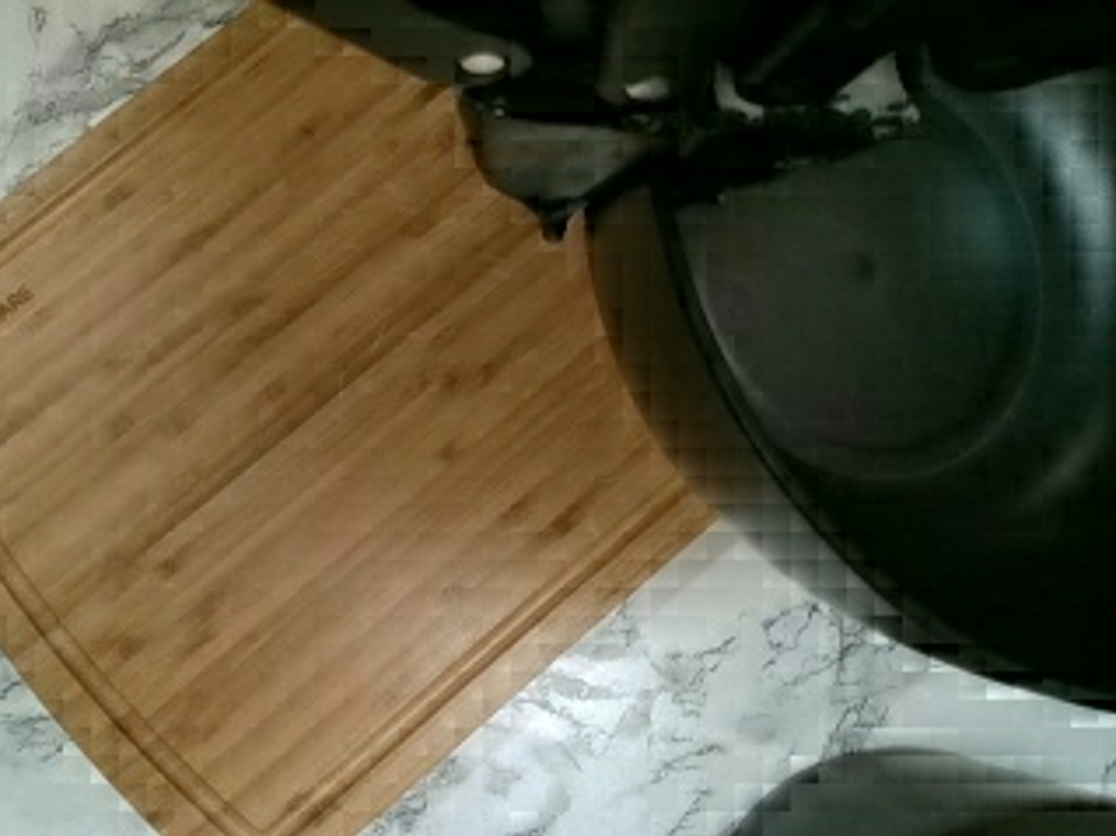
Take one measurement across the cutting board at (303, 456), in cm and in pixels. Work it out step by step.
Actual size ≈ 30.1 cm
Opposite edges: (64, 151), (500, 707)
Apparent size = √((500 − 64)² + (707 − 151)²) = 707 px
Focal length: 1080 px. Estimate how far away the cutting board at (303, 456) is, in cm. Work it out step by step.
Depth = focal length × actual size / apparent size = 1080 × 30.1 / 707 = 46.0 cm
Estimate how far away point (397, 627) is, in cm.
42.2
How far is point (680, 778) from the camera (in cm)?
42.2
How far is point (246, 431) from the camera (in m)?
0.44
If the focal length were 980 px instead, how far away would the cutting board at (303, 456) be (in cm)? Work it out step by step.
Depth = focal length × actual size / apparent size = 980 × 30.1 / 707 = 41.7 cm
